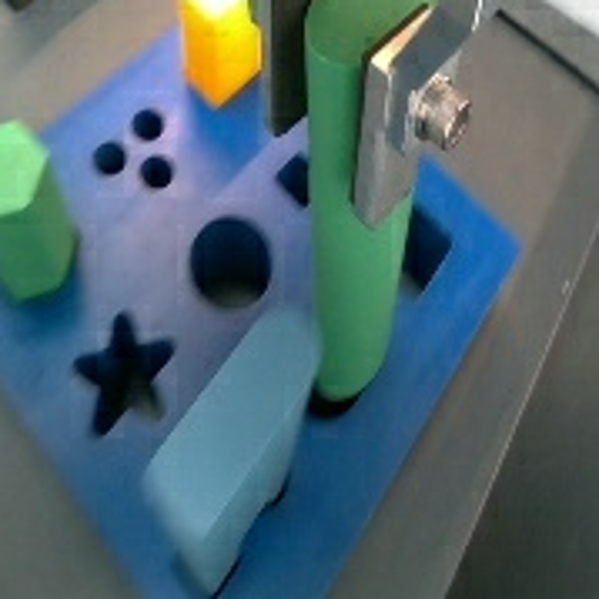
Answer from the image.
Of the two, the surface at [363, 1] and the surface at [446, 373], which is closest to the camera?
surface at [363, 1]

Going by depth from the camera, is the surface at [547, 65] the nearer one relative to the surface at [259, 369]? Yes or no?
no

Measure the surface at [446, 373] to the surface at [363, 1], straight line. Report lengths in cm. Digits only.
16.7

